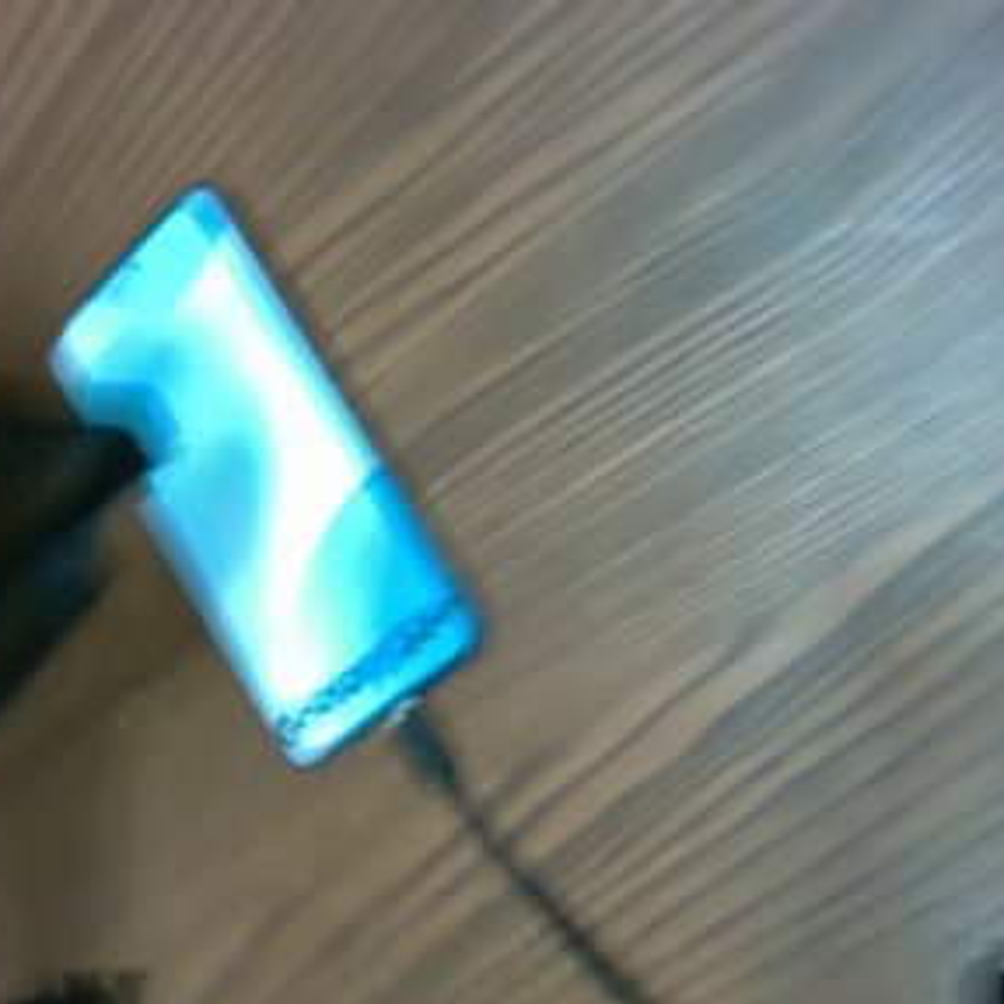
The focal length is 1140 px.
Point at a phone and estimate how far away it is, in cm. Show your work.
Location: (323, 582)
Endpoints: (123, 263), (398, 709)
Size in the image = √((398 − 123)² + (709 − 263)²) = 524 px
True size ≈ 15.8 cm
Distance from the camera = focal length × true size ÷ size in the image = 1140 × 15.8 ÷ 524 = 34.4 cm
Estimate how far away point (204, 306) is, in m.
0.328
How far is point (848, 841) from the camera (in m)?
0.287
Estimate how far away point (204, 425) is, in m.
0.336
